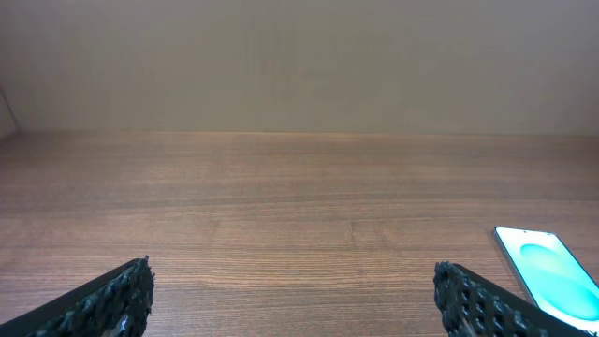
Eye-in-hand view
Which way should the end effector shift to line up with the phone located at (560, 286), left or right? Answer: right
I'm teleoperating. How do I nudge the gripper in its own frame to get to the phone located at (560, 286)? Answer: right 25.8 cm, down 16.3 cm, forward 14.6 cm
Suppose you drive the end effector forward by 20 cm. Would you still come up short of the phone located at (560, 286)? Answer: no
